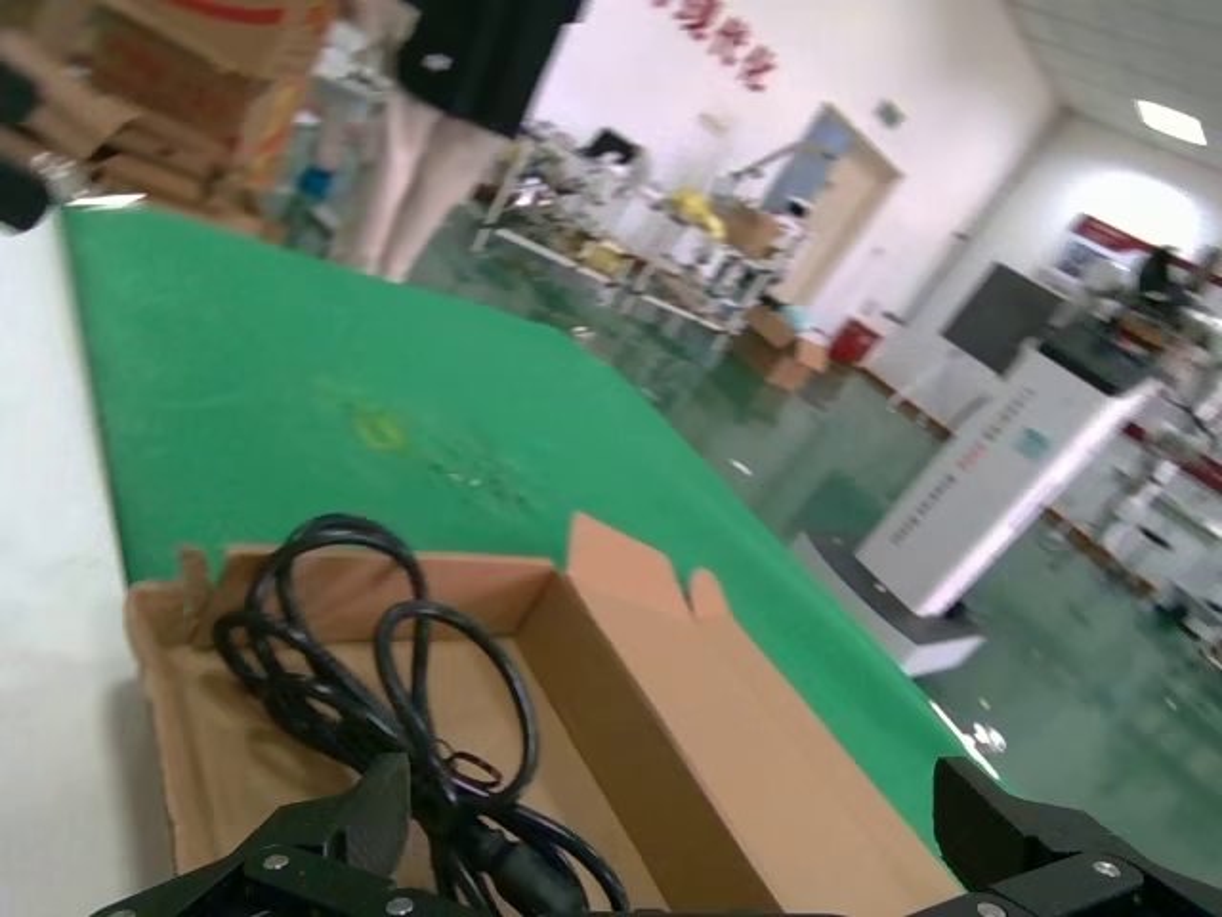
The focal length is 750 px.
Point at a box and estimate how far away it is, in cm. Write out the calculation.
Pixel: (787, 358)
Opposite edges: (745, 328), (811, 373)
Size in the image = √((811 - 745)² + (373 - 328)²) = 80 px
Physical size ≈ 59.6 cm
Distance from the camera = focal length · physical size / size in the image = 750 · 59.6 / 80 = 558.8 cm
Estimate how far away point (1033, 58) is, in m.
6.104
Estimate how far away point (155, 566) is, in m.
0.336
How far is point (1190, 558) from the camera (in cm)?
528.4
